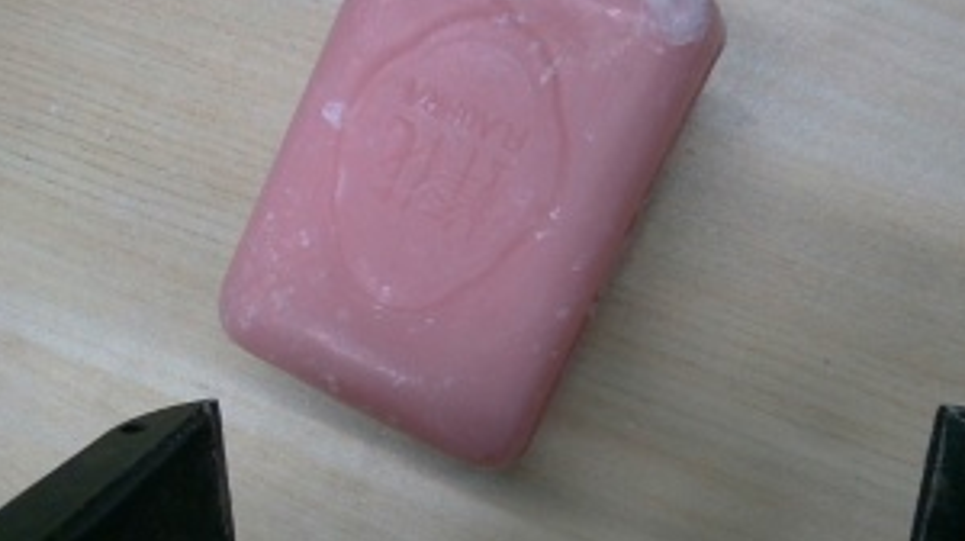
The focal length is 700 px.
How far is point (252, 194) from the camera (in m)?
0.14
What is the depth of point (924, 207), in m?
0.12
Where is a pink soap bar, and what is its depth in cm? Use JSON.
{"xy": [471, 214], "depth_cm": 10.0}
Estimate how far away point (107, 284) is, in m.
0.14
